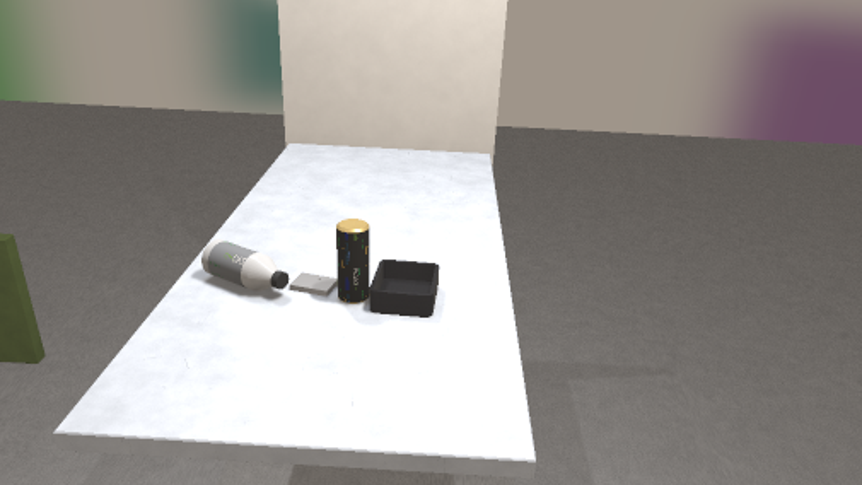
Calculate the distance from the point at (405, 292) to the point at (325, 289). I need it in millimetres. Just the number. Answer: 151
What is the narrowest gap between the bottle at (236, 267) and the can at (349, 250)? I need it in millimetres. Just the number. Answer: 81
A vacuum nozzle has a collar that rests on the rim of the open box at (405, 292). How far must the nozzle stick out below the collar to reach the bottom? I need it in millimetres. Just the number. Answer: 34
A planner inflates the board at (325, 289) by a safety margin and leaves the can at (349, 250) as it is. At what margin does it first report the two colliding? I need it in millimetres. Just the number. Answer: 16
